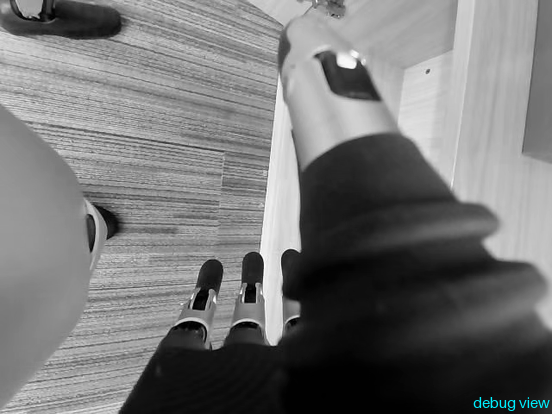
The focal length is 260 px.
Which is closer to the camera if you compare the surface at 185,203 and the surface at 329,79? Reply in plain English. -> It looks like the surface at 329,79 is nearer.
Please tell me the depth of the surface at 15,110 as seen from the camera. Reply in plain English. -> The camera is 45 centimetres from the surface at 15,110.
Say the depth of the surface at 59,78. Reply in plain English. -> Looks like 47 centimetres.
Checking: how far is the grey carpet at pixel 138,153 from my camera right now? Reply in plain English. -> Estimated at 54 centimetres.
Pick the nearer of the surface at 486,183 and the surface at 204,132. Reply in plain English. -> the surface at 486,183
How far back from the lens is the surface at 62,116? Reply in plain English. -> 48 centimetres, roughly.
